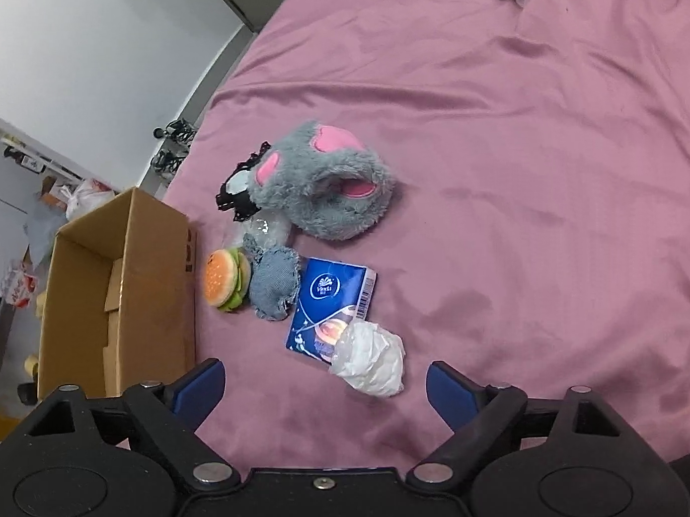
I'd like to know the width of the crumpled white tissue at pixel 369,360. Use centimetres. 4.4 centimetres
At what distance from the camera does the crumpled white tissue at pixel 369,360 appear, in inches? 8.3 inches
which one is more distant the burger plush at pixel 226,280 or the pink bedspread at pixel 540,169 the burger plush
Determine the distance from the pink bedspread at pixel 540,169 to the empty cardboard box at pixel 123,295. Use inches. 12.4 inches
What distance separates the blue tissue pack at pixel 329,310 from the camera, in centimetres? 24.9 centimetres
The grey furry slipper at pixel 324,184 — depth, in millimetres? 240 millimetres
